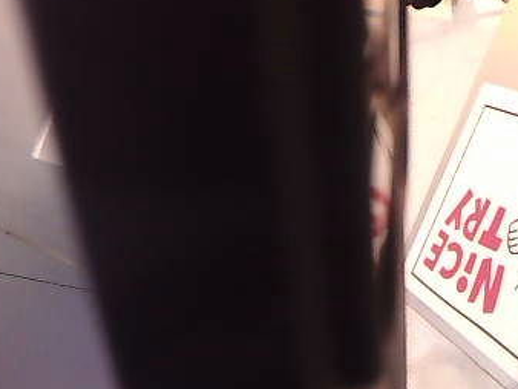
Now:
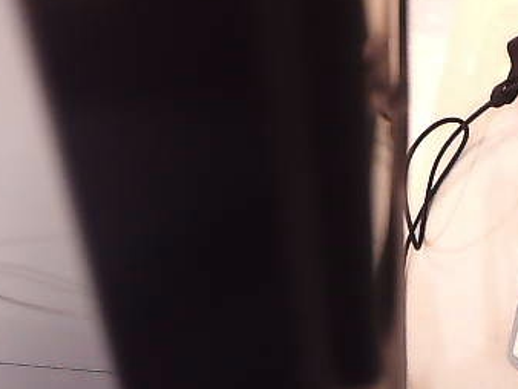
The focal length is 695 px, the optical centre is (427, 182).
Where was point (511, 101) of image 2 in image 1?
[433, 5]
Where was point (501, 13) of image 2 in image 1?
out of view
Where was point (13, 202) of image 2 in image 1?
out of view
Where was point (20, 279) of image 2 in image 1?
out of view
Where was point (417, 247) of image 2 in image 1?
hidden
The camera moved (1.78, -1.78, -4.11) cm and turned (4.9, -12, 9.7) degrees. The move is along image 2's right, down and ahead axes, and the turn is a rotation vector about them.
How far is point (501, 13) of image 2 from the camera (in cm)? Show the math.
Same point in image 1: out of view, so can't triangulate
Depth by eye ≈ 46.3 cm
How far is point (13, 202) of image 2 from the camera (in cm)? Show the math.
Same point in image 1: out of view, so can't triangulate
Depth by eye ≈ 103.4 cm
